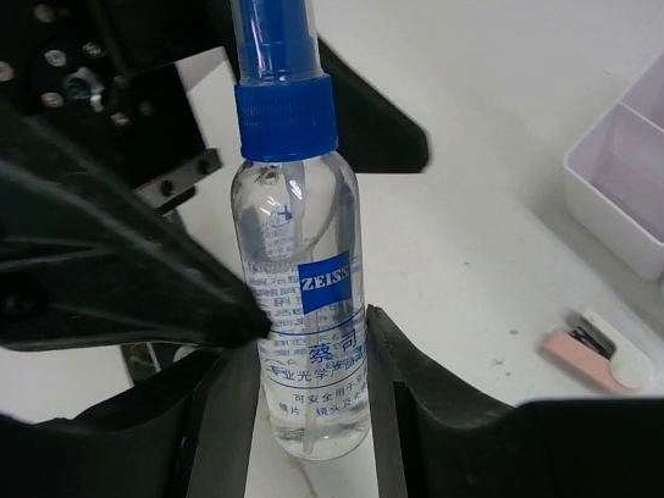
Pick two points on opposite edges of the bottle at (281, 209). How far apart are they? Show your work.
Physical span ≈ 3.0 cm
Opposite edges: (233, 212), (358, 205)
Span in the image = sqrt((358 - 233)^2 + (212 - 205)^2) = 125 px
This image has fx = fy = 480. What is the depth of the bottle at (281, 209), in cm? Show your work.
Distance = focal length * physical span / span in the image = 480 * 3.0 / 125 = 11.5 cm
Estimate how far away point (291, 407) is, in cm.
13.4
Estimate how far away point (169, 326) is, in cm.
11.0
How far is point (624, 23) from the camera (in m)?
0.438
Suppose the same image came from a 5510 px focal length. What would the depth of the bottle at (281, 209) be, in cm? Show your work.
Distance = focal length * physical span / span in the image = 5510 * 3.0 / 125 = 132.2 cm
